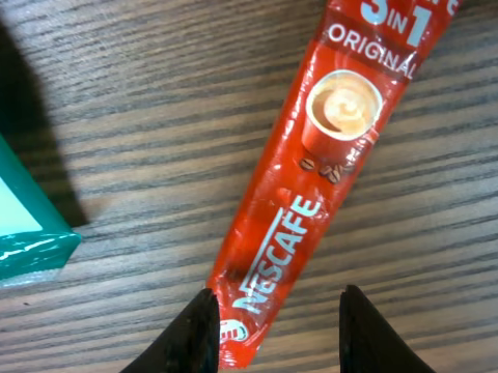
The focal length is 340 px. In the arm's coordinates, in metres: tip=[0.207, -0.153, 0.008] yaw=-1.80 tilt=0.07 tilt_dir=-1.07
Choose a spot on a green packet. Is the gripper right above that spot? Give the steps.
Green packet: at (14, 241)
Going straight down, the gripper lands at: (276, 298)
Gap right in the image ≈ -0.075 m
Gap up in the image ≈ 0.015 m
Image right, in the arm's axes = (cos(yaw), sin(yaw)) = (cos(-1.80), sin(-1.80)) = (-0.227, -0.974)
Image up, in the arm's axes = (-sin(yaw), cos(yaw)) = (0.974, -0.227)
Move = gap right × image right + gap up × image up = -0.075 × (-0.227, -0.974) + 0.015 × (0.974, -0.227) = (0.032, 0.070) m
Target = tip + move = (0.207, -0.153) + (0.032, 0.070) = (0.239, -0.083) m
Length of the move = √(0.032² + 0.070²) = 0.077 m
Lined up (within 0.02 m)? 0.077 ≥ 0.02, so no
